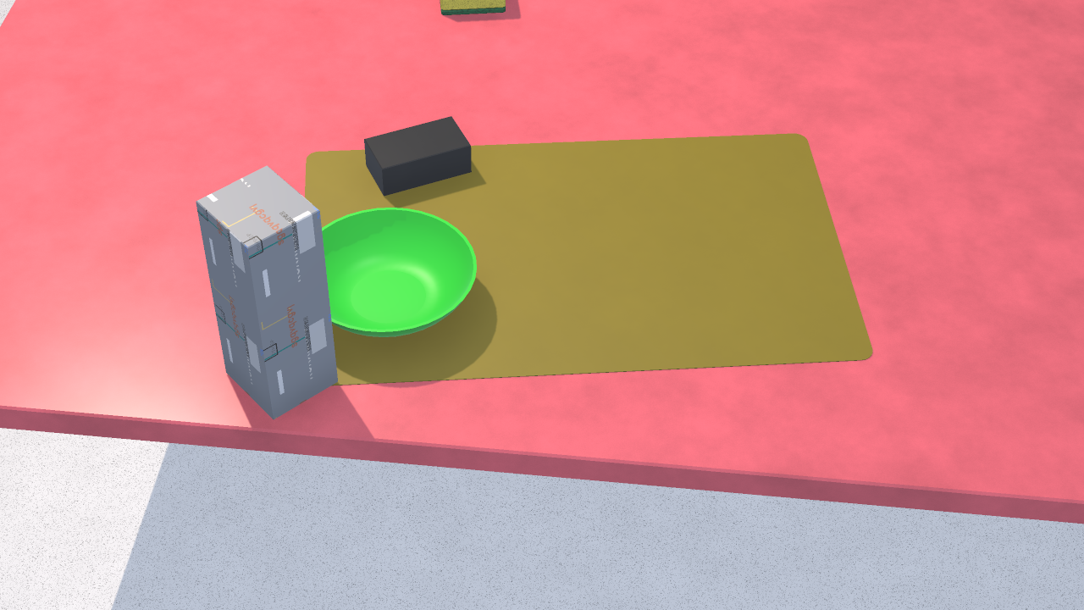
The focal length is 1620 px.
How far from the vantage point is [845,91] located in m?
1.688

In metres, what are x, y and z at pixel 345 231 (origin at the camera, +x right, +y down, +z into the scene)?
(-0.180, -0.067, 1.476)

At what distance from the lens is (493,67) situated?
170.8cm

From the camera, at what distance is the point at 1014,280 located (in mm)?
1489

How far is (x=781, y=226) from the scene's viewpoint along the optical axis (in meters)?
1.535

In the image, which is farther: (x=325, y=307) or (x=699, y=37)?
(x=699, y=37)

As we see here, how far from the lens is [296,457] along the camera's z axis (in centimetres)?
219.5

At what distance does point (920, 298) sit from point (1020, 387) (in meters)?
0.128

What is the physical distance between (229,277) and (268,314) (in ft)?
0.139

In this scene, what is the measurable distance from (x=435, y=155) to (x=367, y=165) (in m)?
0.078

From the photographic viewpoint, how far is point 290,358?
1.322 m

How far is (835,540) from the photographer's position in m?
2.111

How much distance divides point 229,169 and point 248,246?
0.388 metres

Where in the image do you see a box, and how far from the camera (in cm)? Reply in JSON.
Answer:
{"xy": [417, 155], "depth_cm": 154.7}

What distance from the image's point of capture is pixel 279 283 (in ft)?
4.138

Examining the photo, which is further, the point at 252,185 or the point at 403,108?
the point at 403,108

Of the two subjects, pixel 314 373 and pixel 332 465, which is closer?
pixel 314 373

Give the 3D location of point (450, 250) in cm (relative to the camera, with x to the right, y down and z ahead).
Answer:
(-8.3, -5.0, 146.8)
